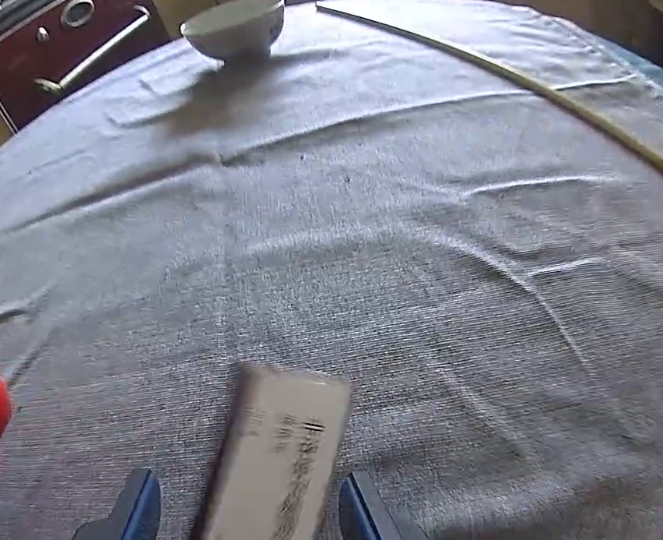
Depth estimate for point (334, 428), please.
roughly 17.4 cm
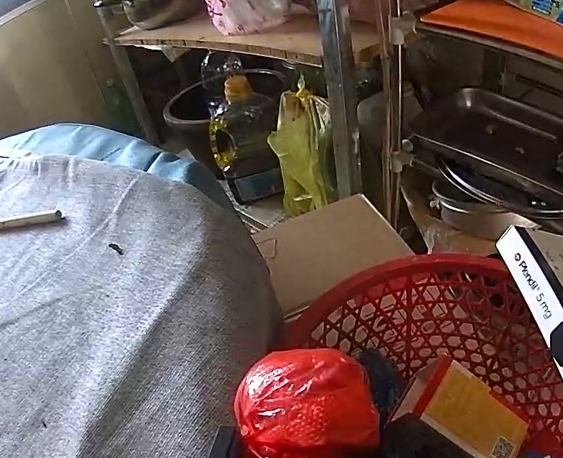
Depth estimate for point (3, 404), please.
roughly 20.6 cm
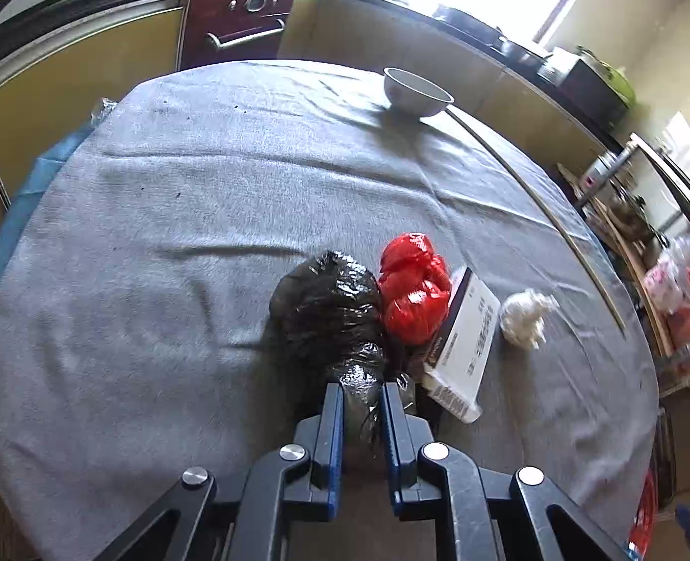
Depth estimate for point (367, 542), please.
roughly 12.4 cm
